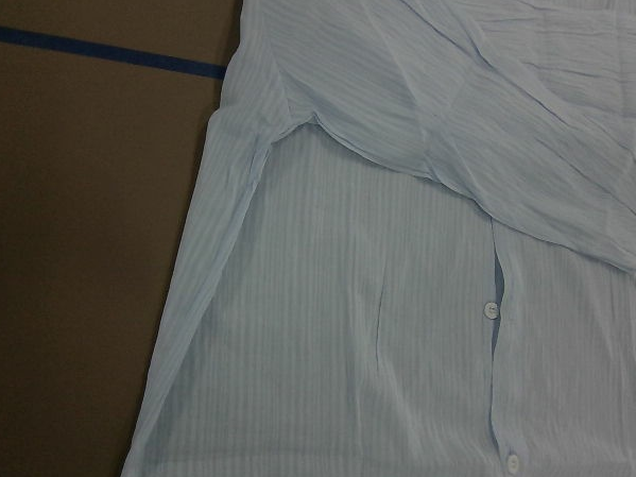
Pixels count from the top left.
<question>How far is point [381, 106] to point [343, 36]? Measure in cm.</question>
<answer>Roughly 6.1 cm</answer>
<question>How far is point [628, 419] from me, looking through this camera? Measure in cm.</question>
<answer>Roughly 40.2 cm</answer>
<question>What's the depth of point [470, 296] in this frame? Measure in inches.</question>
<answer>Roughly 14.7 in</answer>
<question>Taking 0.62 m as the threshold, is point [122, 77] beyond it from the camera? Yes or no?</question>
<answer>No</answer>
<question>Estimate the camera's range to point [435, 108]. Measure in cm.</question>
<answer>Roughly 38.0 cm</answer>
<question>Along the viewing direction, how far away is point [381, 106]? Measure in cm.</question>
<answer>Roughly 36.5 cm</answer>
